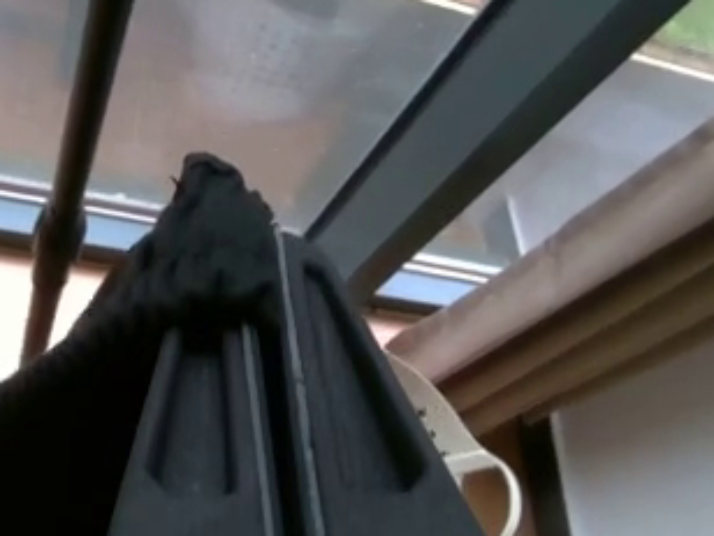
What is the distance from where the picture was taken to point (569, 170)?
127.7 centimetres

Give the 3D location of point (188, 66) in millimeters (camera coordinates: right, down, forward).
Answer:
(-235, -284, 1035)

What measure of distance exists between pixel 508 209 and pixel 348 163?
301 millimetres

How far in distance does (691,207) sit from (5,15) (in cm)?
85.7

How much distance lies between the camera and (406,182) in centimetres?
113.4

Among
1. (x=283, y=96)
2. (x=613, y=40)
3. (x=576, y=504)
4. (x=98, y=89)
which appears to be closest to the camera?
(x=98, y=89)

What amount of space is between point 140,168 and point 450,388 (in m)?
0.651

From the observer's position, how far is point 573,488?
144.5 centimetres

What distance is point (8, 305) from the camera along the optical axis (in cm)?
117.4

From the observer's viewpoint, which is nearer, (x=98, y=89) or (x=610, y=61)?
(x=98, y=89)

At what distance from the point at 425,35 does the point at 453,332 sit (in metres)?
0.476

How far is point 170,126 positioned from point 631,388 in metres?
0.881

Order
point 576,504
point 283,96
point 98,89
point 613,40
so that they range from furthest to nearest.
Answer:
point 576,504 → point 283,96 → point 613,40 → point 98,89

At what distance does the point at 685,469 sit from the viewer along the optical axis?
49.36 inches

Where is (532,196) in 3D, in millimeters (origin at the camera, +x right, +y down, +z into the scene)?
(283, -120, 1342)

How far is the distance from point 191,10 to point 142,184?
0.401m

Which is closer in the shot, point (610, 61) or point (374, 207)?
point (610, 61)

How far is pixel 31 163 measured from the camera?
118.2 centimetres

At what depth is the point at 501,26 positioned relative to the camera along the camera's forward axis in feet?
3.262

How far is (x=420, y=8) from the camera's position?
100.4cm

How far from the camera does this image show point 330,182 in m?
1.318

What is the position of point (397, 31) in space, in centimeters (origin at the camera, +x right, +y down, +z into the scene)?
(4.9, -31.4, 103.4)

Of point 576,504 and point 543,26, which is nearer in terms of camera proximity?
point 543,26
